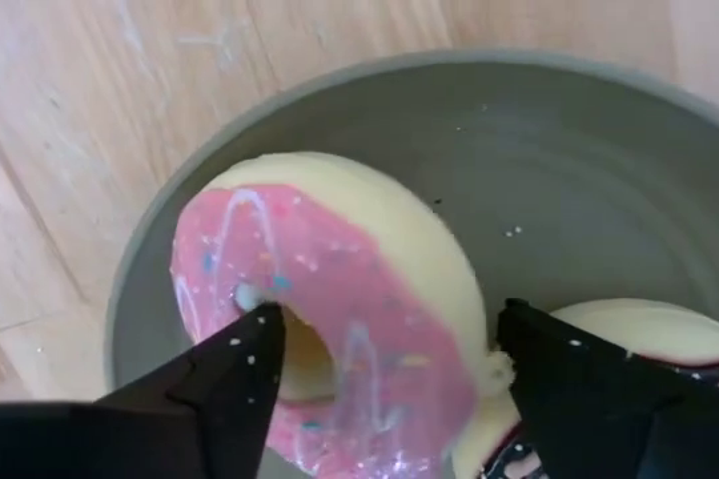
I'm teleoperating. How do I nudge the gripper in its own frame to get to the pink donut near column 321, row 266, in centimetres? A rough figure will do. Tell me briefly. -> Looks like 2 cm left, 2 cm up and 1 cm back.
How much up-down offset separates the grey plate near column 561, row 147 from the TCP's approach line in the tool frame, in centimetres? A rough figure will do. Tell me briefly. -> Roughly 4 cm up.
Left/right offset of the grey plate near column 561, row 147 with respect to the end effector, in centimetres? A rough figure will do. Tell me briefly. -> Looks like 4 cm right.
